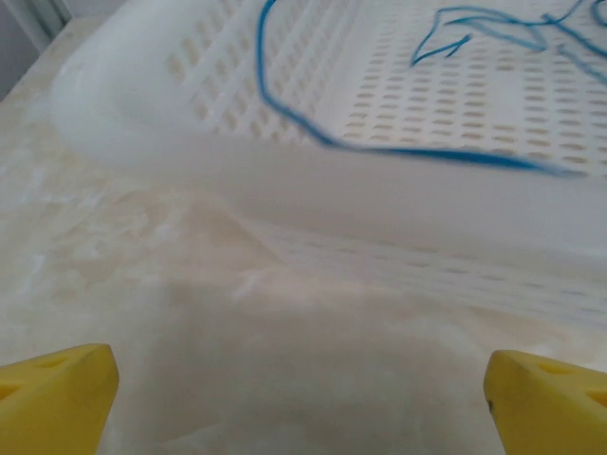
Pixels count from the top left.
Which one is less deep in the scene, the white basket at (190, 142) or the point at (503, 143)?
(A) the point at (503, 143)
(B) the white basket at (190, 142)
(B)

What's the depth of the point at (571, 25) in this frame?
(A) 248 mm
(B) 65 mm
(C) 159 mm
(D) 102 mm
(A)

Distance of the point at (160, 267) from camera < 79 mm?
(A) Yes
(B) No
(B)

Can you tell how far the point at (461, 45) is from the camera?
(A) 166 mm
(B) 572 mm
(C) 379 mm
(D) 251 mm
(D)

